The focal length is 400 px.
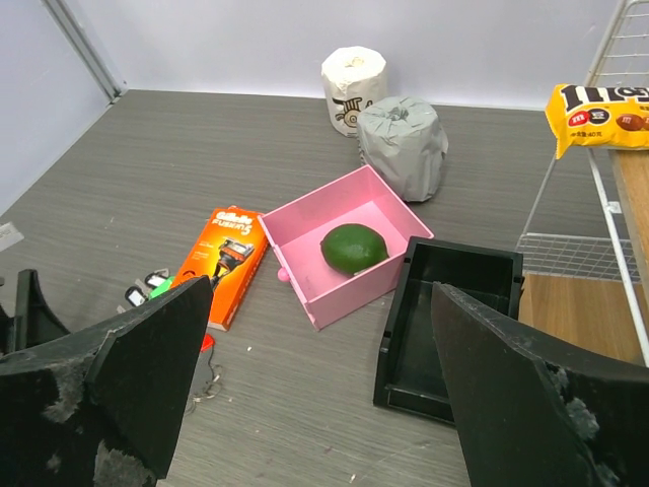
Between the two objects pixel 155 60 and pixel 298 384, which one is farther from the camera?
pixel 155 60

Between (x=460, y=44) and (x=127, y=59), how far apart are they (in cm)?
71.4

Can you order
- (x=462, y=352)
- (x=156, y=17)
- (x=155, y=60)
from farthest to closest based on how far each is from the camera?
(x=155, y=60), (x=156, y=17), (x=462, y=352)

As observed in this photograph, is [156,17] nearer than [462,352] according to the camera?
No

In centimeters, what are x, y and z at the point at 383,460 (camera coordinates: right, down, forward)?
(5.7, 21.3, 38.8)

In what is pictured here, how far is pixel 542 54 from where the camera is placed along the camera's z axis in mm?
609

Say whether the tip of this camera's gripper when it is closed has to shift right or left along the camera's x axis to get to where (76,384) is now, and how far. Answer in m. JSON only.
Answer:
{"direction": "left", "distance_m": 0.043}

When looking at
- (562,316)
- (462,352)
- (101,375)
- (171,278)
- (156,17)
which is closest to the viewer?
(101,375)

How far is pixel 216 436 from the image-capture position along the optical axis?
1.400ft

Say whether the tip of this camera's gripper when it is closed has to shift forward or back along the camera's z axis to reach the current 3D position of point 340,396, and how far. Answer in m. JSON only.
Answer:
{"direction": "forward", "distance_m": 0.282}

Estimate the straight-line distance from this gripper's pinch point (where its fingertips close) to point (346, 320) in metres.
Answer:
0.344

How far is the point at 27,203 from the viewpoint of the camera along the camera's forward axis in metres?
0.731

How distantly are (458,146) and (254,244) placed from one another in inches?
14.09

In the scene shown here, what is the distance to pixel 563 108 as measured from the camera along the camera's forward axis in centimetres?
25.7

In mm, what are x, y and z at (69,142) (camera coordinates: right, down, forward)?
(-583, -228, 892)

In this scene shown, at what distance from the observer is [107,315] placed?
0.547 m

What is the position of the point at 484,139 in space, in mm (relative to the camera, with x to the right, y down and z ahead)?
(253, -166, 632)

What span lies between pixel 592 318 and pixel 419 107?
32.4 centimetres

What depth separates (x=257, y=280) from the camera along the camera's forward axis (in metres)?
0.541

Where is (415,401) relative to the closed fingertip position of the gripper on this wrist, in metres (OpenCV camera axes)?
(0.089, 0.134, 0.231)

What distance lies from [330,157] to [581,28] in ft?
1.348

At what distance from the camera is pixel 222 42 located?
30.25 inches

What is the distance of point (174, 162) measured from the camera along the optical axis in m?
0.730

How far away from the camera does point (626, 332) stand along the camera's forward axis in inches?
15.91

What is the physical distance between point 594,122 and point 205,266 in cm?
45.8

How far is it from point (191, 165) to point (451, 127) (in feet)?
1.511

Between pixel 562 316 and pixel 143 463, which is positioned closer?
pixel 143 463
